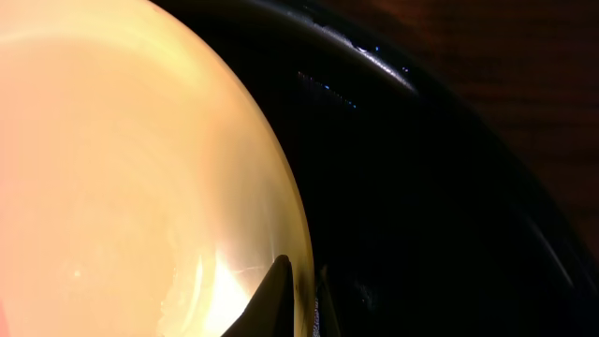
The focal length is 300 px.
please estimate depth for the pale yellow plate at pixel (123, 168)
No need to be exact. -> About 10 cm
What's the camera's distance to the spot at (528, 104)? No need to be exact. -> About 10 cm
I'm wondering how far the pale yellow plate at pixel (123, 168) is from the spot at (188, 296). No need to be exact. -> About 5 cm
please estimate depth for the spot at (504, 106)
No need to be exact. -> About 10 cm
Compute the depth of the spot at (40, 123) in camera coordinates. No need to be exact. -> About 10 cm
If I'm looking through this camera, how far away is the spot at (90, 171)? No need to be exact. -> About 10 cm
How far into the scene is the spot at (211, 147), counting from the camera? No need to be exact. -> About 10 cm
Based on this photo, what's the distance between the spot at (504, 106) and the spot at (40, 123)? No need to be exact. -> About 16 cm
